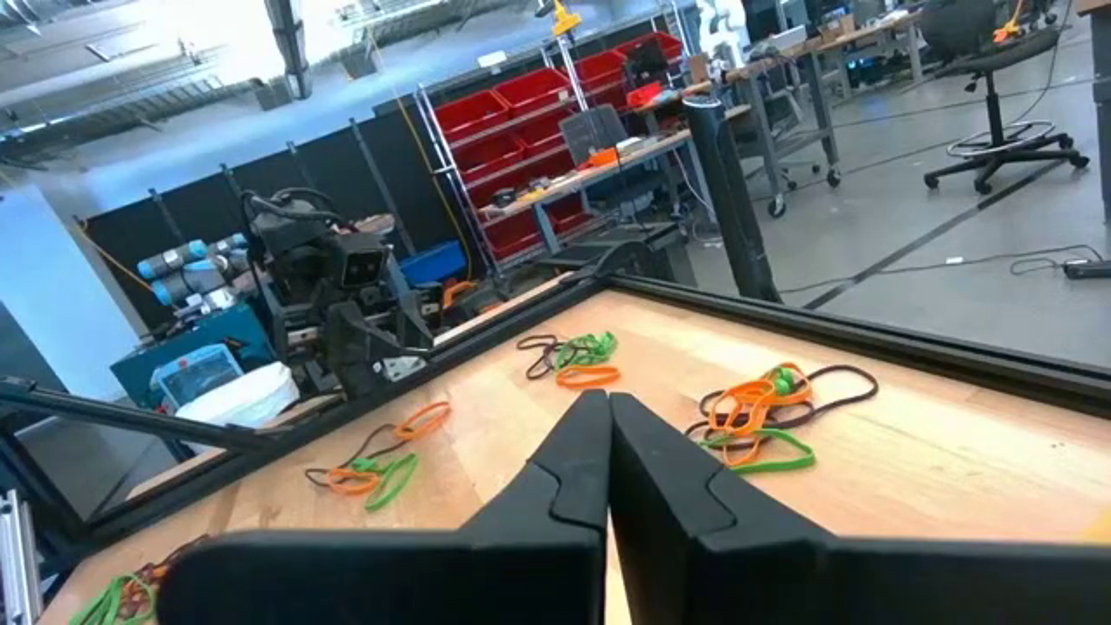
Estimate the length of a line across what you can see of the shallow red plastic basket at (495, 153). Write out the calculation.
Actual size: about 45.9 cm
Opposite edges: (460, 167), (522, 142)
Size in pixels = sqrt((522 - 460)^2 + (167 - 142)^2) = 67 px
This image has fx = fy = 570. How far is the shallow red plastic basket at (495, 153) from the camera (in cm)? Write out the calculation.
Distance = focal length * actual size / size in pixels = 570 * 45.9 / 67 = 390.5 cm
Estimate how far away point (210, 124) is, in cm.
404.8
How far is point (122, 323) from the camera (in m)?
3.953
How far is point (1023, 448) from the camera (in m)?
0.297
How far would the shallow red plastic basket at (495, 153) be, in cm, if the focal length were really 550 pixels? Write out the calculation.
Distance = focal length * actual size / size in pixels = 550 * 45.9 / 67 = 376.8 cm
